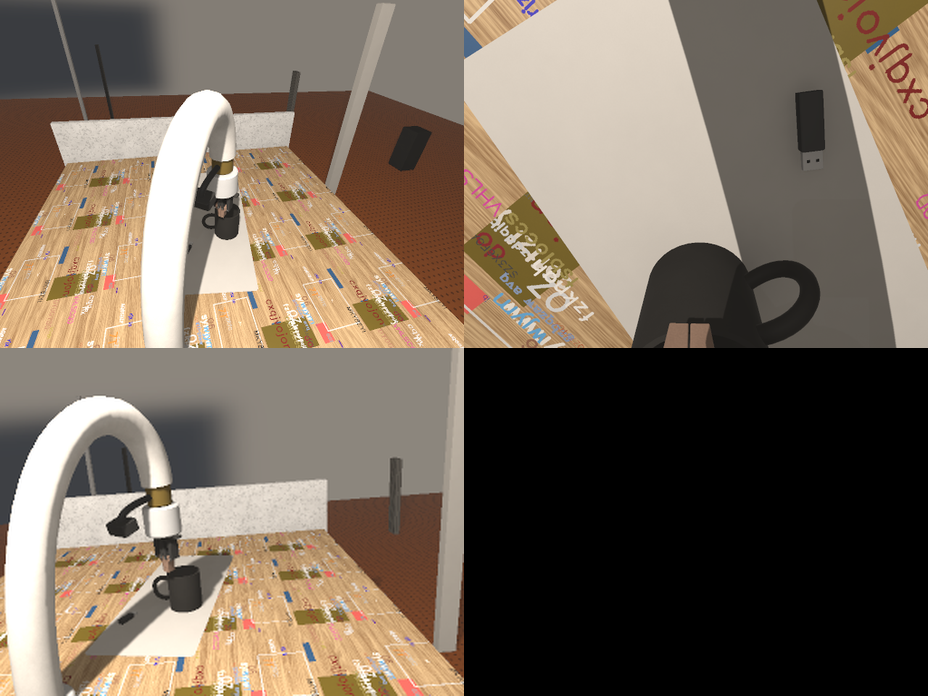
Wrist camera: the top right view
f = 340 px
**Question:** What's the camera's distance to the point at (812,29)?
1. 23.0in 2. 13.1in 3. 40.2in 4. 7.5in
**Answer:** 4. 7.5in

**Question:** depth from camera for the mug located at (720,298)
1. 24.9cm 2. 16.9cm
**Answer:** 2. 16.9cm

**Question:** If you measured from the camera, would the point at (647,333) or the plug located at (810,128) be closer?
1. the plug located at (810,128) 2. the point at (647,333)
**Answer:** 2. the point at (647,333)

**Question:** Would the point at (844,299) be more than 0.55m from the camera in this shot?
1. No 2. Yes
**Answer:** 1. No

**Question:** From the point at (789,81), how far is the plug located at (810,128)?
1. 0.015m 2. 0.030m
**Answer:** 2. 0.030m

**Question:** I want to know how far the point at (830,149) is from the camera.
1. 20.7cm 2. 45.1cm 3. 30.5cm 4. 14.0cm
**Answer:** 1. 20.7cm

